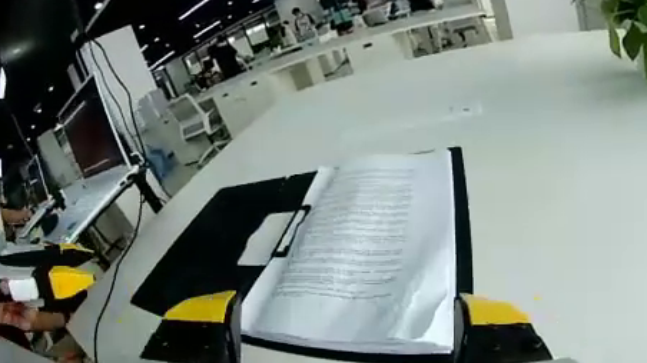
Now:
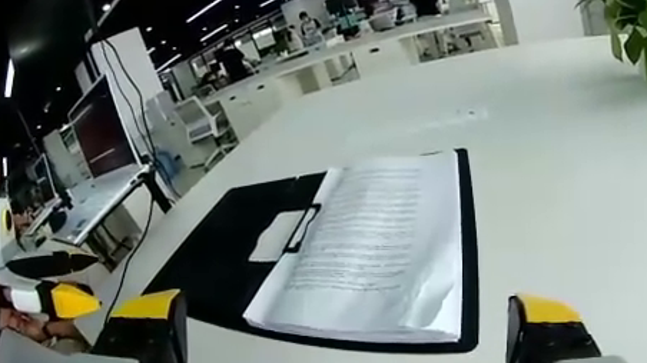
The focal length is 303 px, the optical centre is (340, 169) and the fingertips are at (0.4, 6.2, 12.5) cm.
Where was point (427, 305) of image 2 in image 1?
[419, 315]
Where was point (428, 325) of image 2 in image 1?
[420, 336]
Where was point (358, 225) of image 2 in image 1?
[348, 228]
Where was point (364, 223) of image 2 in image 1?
[354, 227]
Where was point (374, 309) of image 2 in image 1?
[364, 318]
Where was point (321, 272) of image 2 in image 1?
[309, 278]
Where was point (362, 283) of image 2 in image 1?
[352, 291]
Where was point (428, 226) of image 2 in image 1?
[420, 230]
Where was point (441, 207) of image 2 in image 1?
[434, 210]
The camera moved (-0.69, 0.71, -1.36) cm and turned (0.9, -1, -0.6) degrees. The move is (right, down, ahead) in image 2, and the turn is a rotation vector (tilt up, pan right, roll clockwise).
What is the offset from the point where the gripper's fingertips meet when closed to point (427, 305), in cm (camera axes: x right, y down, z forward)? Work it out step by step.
Same point in image 1: (419, 315)
Lens distortion: too large to triangulate
Depth by eye ≈ 22.1 cm
Right of the camera ≈ 7.1 cm
Down from the camera ≈ 11.1 cm
From the fingertips = (right, down, depth) - fingertips = (7.1, 11.1, 22.1) - (0.4, 6.2, 12.5) = (6.7, 4.9, 9.6) cm
Is that point where the fingertips would close? no
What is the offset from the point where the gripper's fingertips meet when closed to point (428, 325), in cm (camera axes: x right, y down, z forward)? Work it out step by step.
Same point in image 1: (420, 336)
Lens distortion: too large to triangulate
Depth by eye ≈ 20.5 cm
Right of the camera ≈ 6.9 cm
Down from the camera ≈ 12.1 cm
From the fingertips = (right, down, depth) - fingertips = (6.9, 12.1, 20.5) - (0.4, 6.2, 12.5) = (6.5, 5.9, 8.0) cm
Is that point where the fingertips would close? no
